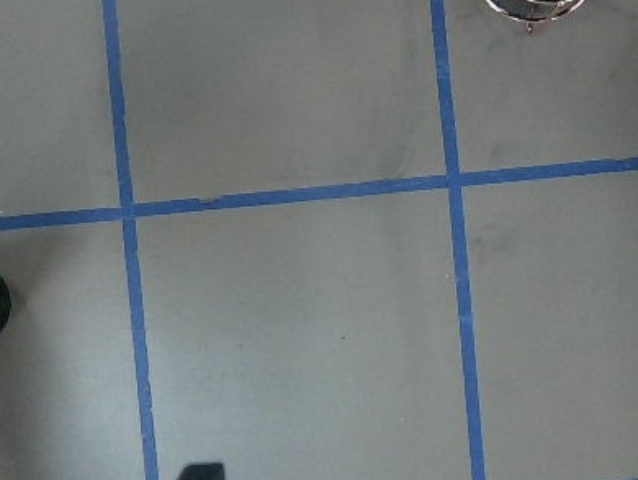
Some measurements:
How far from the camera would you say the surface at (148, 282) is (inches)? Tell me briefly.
The depth of the surface at (148, 282) is 23.0 in.
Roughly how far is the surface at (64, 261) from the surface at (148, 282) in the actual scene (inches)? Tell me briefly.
The distance separating the surface at (64, 261) and the surface at (148, 282) is roughly 2.5 in.
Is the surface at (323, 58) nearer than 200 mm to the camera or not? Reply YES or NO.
NO
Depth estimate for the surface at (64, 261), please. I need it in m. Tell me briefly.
Looking through the camera, the surface at (64, 261) is about 0.592 m away.
